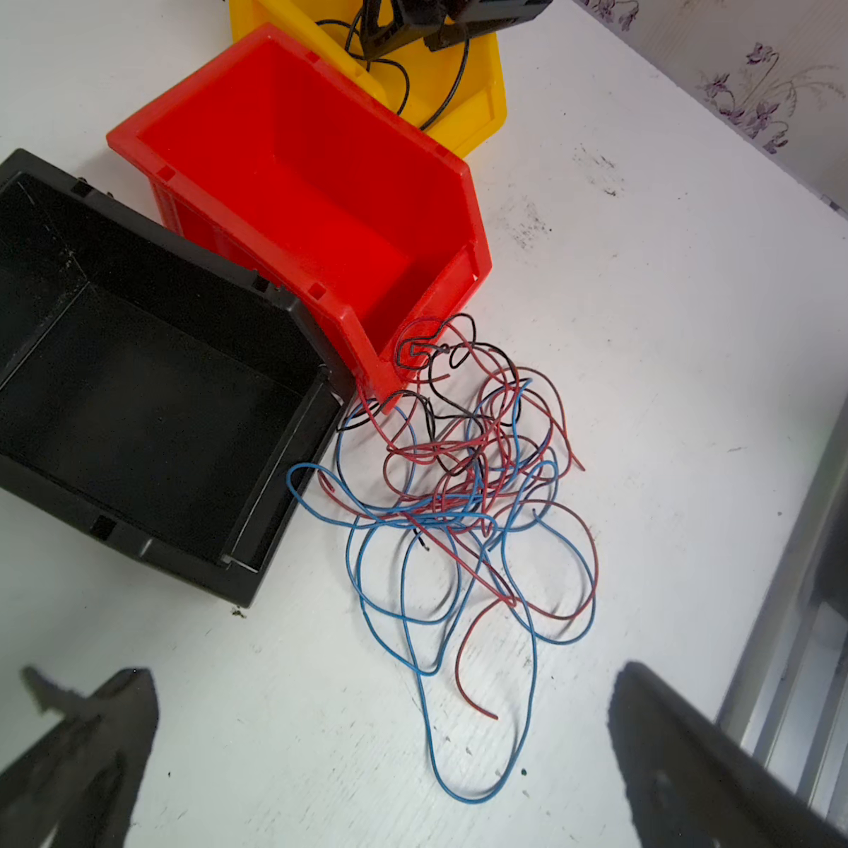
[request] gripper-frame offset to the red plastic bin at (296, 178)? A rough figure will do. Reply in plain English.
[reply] To get to the red plastic bin at (296, 178): 2 inches to the left, 3 inches up and 12 inches forward.
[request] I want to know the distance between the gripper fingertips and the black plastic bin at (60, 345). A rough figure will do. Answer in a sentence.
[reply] The fingertips are 10 inches from the black plastic bin at (60, 345).
